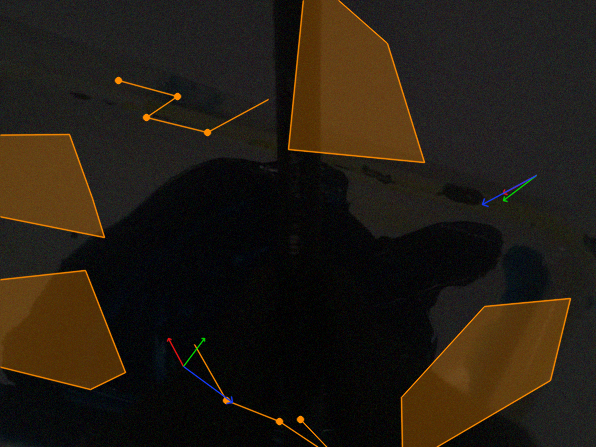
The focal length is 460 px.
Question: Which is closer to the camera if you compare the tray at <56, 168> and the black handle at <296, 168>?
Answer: the black handle

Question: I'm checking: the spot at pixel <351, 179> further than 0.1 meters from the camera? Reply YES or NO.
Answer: YES

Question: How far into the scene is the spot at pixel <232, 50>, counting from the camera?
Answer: 0.177 meters

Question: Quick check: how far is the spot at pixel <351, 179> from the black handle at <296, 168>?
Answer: 0.085 meters

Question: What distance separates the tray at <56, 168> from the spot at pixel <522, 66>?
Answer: 0.189 meters

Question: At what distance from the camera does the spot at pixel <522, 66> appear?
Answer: 0.184 meters

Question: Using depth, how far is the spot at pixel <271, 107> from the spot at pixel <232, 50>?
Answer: 0.026 meters

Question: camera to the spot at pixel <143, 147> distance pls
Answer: 0.181 meters

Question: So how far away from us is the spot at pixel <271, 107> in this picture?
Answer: 0.181 meters

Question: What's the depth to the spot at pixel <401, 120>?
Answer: 0.188 meters

